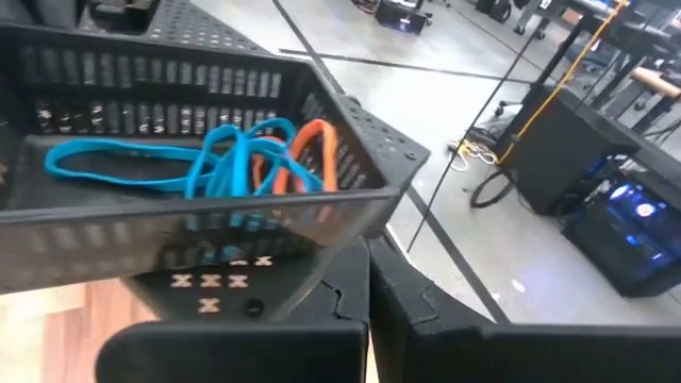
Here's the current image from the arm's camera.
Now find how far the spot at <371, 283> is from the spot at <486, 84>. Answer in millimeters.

4032 mm

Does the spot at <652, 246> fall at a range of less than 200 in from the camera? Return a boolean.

true

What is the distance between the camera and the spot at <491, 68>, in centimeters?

398.4 cm

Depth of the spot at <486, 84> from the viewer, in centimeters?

361.1 cm

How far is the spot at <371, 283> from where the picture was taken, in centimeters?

8.4 cm

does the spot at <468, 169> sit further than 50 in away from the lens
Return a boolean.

true

